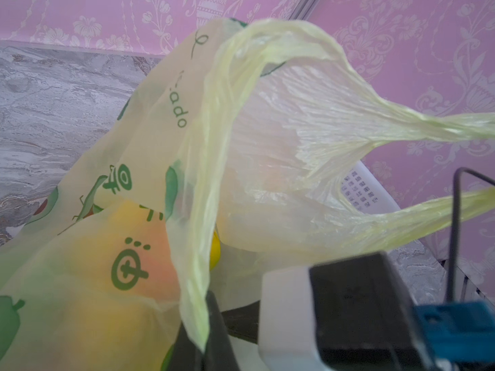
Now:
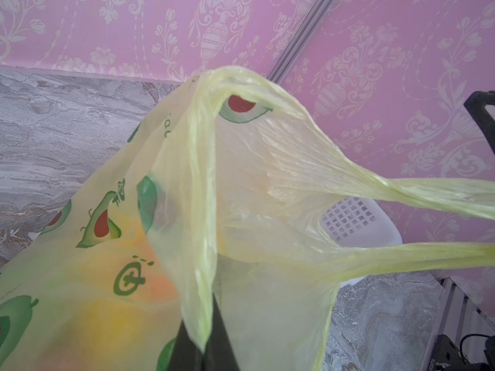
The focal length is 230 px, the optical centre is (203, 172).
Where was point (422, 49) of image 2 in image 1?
[439, 17]
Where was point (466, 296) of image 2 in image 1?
[466, 277]
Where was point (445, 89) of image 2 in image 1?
[461, 62]
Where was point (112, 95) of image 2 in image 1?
[99, 71]
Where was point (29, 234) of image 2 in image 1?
[7, 229]
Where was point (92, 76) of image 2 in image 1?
[76, 50]
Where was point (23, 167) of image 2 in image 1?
out of view
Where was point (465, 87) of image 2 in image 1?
[484, 60]
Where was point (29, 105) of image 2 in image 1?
[3, 82]
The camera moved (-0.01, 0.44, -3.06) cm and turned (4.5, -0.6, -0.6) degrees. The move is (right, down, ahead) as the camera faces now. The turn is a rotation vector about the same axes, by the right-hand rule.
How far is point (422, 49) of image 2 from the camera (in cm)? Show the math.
Same point in image 1: (439, 17)
Lens distortion: small, but non-square pixels can throw off triangulation
Depth by eye ~ 55.6 cm
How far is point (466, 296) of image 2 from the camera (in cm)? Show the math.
Same point in image 1: (466, 277)
Lens distortion: small, but non-square pixels can throw off triangulation
Depth by eye ~ 55.1 cm
